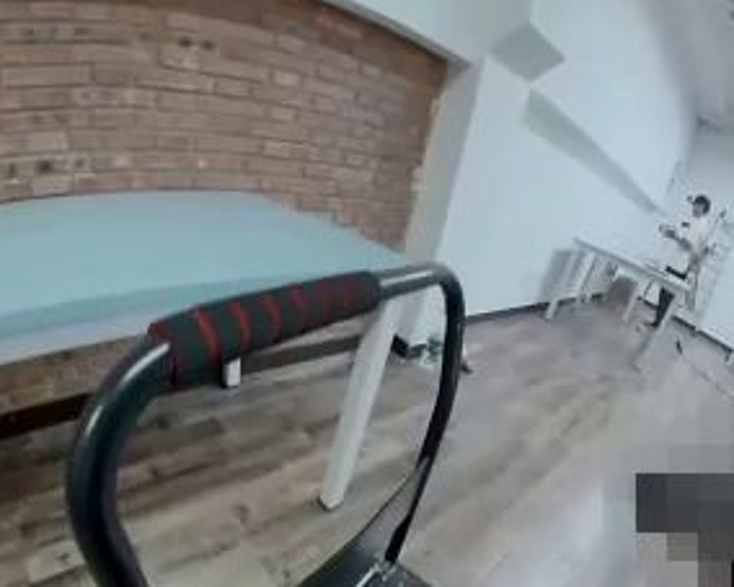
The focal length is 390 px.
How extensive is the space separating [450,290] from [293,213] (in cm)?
67.2

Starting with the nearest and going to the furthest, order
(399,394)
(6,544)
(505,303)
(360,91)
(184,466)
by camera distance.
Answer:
(6,544) → (184,466) → (360,91) → (399,394) → (505,303)

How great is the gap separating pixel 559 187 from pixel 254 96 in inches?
95.56

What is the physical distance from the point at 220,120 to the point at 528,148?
75.55 inches

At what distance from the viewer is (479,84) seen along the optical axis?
1649 mm

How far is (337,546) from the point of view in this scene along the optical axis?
88.6cm

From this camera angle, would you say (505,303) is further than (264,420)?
Yes

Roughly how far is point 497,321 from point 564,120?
4.846ft

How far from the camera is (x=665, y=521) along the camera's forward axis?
1250 millimetres

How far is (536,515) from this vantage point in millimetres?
1156

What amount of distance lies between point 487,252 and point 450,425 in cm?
133.7

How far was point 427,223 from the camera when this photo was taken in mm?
1887

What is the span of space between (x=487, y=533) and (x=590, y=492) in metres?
0.610

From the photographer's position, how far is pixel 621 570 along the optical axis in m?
0.980

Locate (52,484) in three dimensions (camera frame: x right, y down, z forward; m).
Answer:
(-0.907, 0.500, 0.804)

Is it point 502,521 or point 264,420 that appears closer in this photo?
point 502,521

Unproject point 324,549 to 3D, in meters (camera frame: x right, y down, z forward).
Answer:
(-0.103, 0.672, 0.868)

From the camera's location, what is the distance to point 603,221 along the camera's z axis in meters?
3.840

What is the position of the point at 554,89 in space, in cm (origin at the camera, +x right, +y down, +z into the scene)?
(109.1, -123.7, 221.8)

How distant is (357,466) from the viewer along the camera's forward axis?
47.32 inches

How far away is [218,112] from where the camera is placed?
1.158 metres

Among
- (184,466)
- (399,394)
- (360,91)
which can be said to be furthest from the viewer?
(399,394)

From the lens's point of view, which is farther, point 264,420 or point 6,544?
point 264,420
